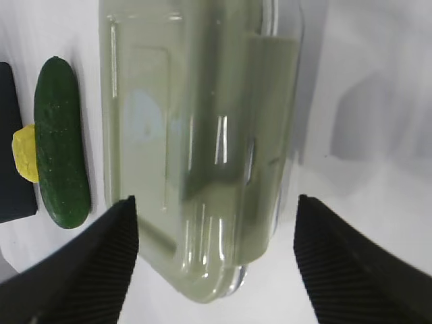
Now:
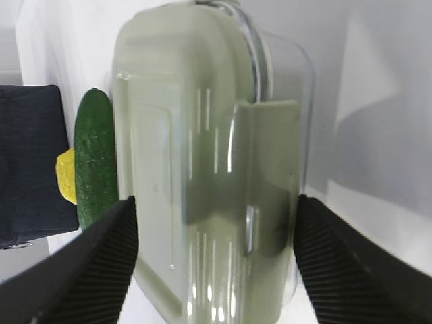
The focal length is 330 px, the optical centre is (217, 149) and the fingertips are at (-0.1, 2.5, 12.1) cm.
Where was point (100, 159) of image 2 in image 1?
[64, 130]
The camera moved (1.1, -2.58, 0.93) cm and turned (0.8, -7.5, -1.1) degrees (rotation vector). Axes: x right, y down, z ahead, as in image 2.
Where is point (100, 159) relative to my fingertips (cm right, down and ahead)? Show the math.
Same point in image 1: (64, 130)
Lens distortion: small
With the camera's turn undone = (64, 130) rotated by (-0.8, 7.5, 1.1) degrees = (114, 133)
Shift in y = 133 − 159 = -26 px
Pixels from centre = 133 − 149 = -16 px
Depth = (focal length × move down − pixels from centre × move ahead) ÷ shift = (330 × (-2.58) − (-16) × 0.93) ÷ (-26) = (-851.4 − (-14.88)) ÷ (-26) = -836.52 ÷ (-26) = 32.2 cm
Right of the camera = (x − centre x) × depth ÷ focal length = (100 − 217) × 32.2 ÷ 330 = -11.4 cm
Down from the camera = (y − centre y) × depth ÷ focal length = (159 − 149) × 32.2 ÷ 330 = 1.0 cm
Offset = (right, down, depth) − fingertips = (-11.4, 1.0, 32.2) − (-0.1, 2.5, 12.1) = (-11.3, -1.5, 20.1) cm
Would the fingertips close on that exact spot? no
